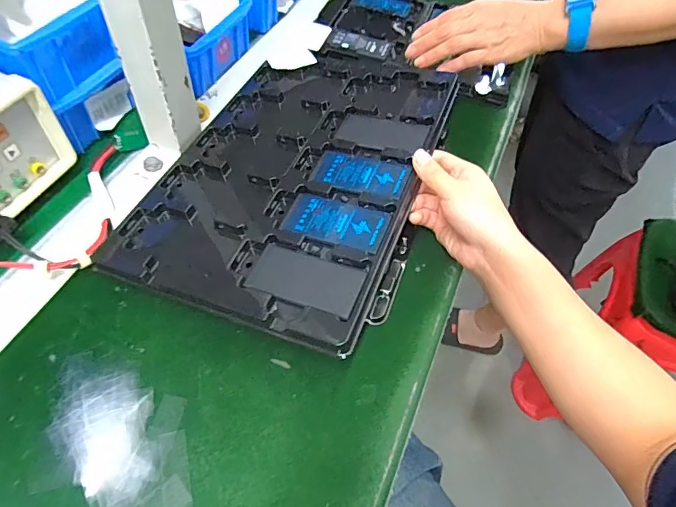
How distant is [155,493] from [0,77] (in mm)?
339

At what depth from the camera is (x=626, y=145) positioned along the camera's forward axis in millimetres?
579

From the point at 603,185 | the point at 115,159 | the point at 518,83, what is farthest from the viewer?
the point at 603,185

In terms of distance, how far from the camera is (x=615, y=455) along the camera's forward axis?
337mm

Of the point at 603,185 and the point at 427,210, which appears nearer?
the point at 427,210

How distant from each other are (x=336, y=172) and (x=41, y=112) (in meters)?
0.26

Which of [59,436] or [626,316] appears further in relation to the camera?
[626,316]

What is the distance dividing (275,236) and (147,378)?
5.68 inches

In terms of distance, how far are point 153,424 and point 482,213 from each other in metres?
0.30

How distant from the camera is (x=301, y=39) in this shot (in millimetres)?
577

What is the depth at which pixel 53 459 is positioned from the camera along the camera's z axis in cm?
29.7

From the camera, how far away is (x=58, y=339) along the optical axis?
345mm

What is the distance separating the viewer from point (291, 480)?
301mm

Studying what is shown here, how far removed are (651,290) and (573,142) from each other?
33.7cm

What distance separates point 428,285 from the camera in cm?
39.7

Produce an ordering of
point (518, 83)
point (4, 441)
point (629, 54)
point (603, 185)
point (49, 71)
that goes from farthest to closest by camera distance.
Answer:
point (603, 185) > point (518, 83) > point (629, 54) > point (49, 71) > point (4, 441)

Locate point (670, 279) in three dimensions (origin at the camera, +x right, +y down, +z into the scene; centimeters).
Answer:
(56.1, 4.4, 75.2)

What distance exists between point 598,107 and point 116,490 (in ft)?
2.10

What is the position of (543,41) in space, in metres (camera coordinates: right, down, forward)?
(0.224, -0.232, 0.488)

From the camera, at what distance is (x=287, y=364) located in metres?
0.34

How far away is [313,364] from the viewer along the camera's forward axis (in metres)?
0.34

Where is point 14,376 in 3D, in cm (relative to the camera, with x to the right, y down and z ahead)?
(-23.8, 9.1, 32.8)
